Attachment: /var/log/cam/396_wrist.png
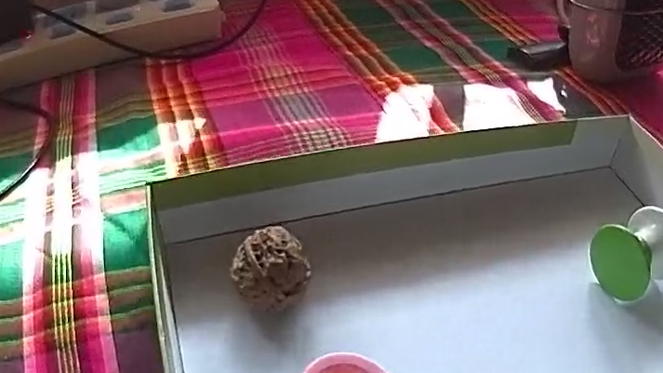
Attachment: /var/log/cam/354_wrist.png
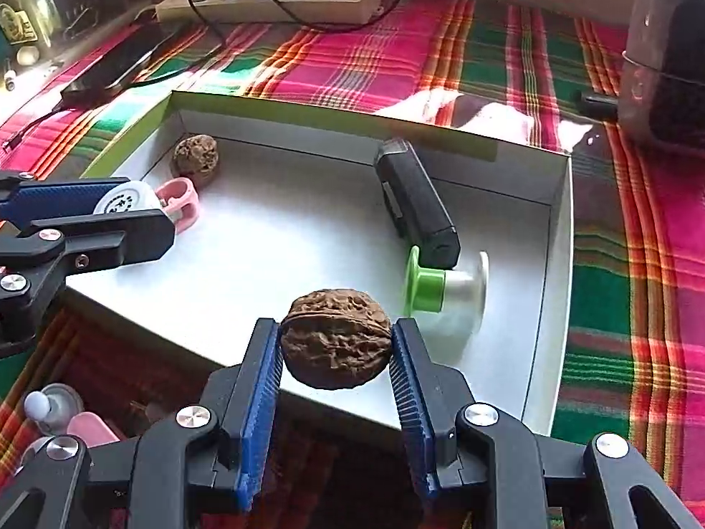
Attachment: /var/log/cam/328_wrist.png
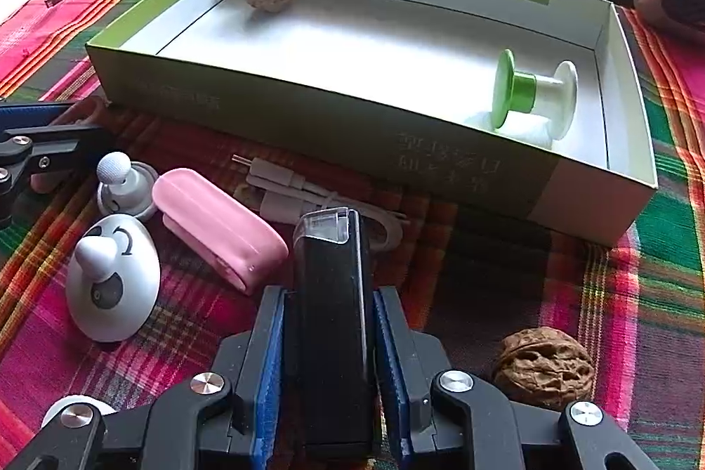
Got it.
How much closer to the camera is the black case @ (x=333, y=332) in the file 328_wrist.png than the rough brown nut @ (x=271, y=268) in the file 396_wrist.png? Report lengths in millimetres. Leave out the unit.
98
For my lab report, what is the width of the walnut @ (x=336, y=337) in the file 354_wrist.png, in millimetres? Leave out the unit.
28
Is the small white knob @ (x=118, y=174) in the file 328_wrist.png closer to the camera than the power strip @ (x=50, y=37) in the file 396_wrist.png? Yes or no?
yes
